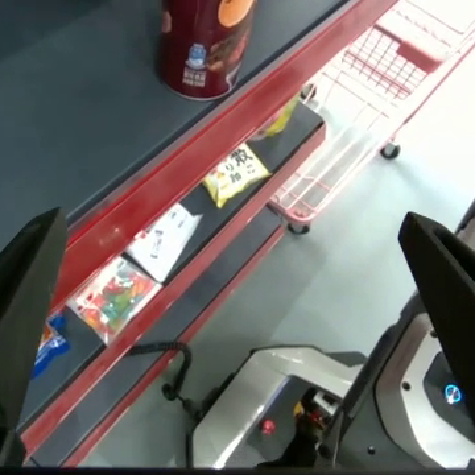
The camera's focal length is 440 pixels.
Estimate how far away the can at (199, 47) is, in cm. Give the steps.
True size ≈ 6.1 cm
Edge pixels: (161, 44), (243, 51)
Apparent size = sqrt((243 - 161)^2 + (51 - 44)^2) = 82 px
Depth = focal length * true size / apparent size = 440 * 6.1 / 82 = 32.7 cm
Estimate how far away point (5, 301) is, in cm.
9.2
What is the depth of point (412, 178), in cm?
161.6
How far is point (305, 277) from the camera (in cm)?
136.5
